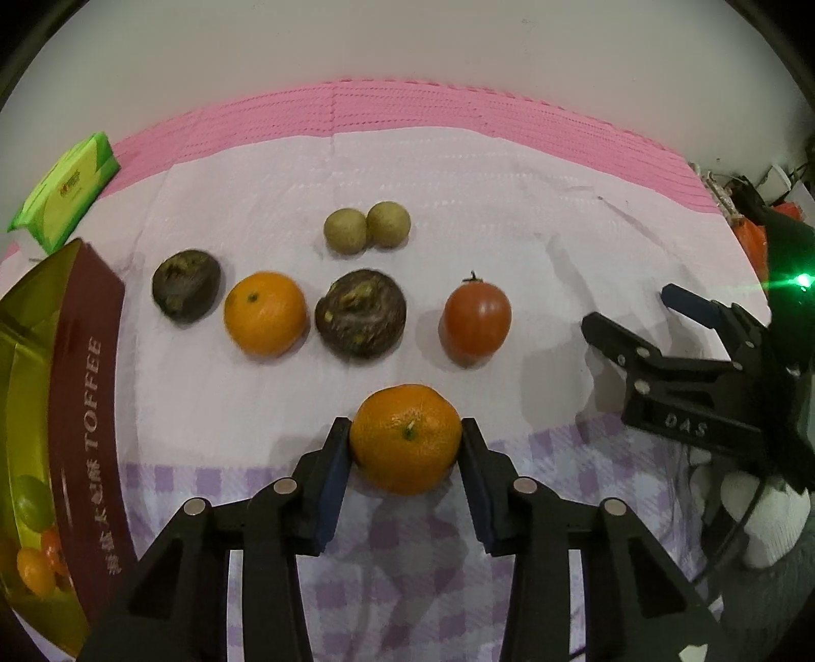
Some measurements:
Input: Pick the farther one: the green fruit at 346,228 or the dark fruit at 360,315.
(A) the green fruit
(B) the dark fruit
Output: A
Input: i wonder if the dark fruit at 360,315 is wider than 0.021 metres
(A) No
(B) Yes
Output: B
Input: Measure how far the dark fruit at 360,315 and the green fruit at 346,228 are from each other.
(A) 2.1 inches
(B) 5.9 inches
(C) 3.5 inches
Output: A
